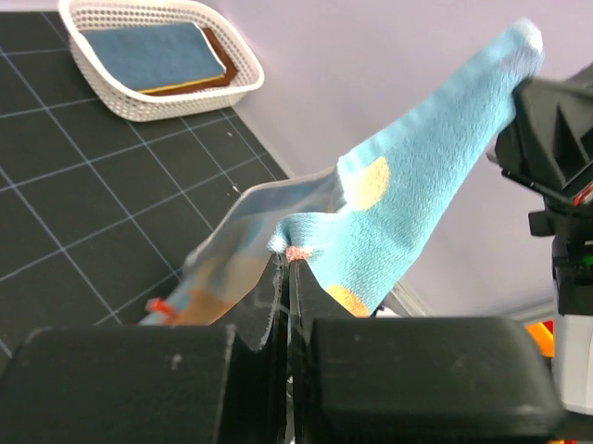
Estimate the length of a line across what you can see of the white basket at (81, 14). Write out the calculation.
Physical span ≈ 35.7 cm
Opposite edges: (75, 60), (257, 60)
Apparent span = 257 − 75 = 182 px
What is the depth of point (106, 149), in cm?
58.3
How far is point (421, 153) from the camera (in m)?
0.20
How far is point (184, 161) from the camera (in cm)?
66.1
